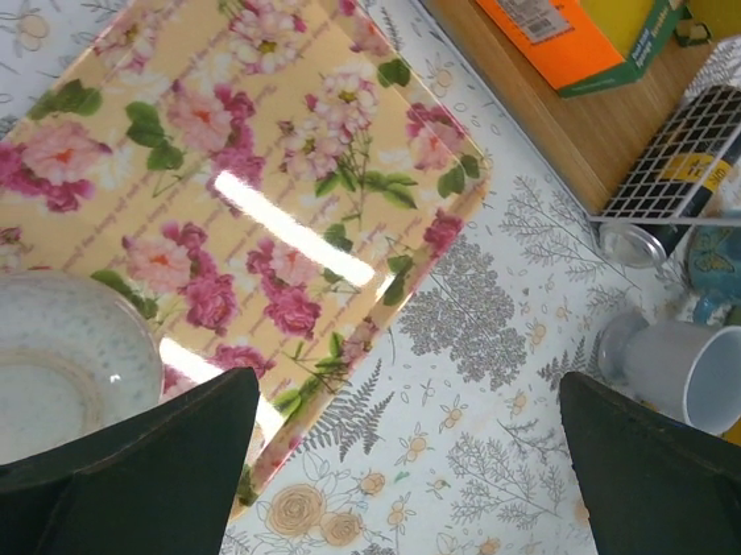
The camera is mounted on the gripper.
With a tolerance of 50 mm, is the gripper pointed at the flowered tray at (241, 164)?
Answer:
No.
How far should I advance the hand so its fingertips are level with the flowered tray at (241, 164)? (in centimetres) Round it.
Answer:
17 cm.
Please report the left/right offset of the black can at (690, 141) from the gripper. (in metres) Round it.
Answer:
Right 0.20 m.
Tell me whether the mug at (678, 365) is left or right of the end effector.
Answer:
Right.
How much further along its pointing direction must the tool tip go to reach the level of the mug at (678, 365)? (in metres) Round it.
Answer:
0.13 m.
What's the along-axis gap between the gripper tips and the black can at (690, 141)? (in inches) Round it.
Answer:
10 in.
